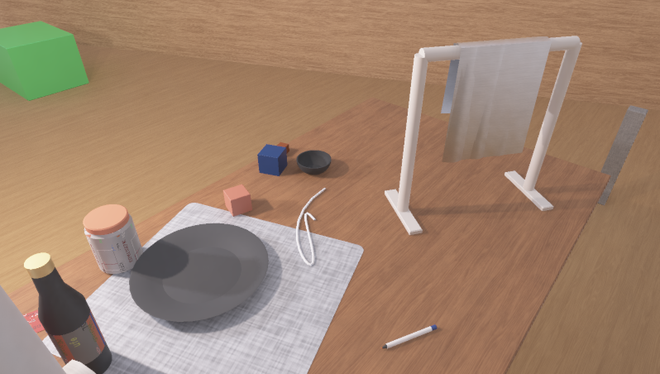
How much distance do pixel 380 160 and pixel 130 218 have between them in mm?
655

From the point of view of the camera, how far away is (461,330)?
0.766 m

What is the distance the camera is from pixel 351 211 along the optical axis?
1038mm

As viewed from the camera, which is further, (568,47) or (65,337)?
(568,47)

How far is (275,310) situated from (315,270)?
12.1cm

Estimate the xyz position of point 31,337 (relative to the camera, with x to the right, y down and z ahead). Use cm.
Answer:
(-26.6, 13.4, 39.6)

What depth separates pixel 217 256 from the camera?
90.8 centimetres

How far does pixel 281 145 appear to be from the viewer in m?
1.240

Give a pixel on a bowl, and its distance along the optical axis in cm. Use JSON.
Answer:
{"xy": [313, 161], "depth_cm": 120.0}

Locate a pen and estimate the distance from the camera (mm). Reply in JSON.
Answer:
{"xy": [409, 337], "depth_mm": 747}

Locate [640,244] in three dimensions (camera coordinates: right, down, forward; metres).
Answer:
(1.363, 0.252, 1.903)

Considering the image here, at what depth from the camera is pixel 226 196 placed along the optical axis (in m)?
1.017

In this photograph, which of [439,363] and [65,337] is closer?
[65,337]

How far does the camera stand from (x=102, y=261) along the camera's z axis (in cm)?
84.9

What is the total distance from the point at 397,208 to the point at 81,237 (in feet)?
5.086

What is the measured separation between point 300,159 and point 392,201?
0.285 metres

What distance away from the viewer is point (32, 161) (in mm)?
2442

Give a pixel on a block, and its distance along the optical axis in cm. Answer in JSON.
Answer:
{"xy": [237, 200], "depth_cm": 100.2}

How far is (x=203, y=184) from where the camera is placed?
227.2 centimetres

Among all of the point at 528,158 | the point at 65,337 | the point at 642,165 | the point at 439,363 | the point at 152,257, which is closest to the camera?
the point at 65,337
